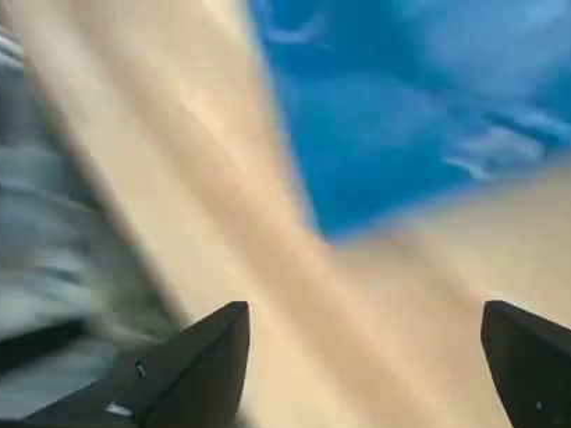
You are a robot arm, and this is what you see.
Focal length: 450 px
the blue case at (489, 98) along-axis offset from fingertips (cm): 4.0
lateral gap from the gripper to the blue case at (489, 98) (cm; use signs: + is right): 3.4
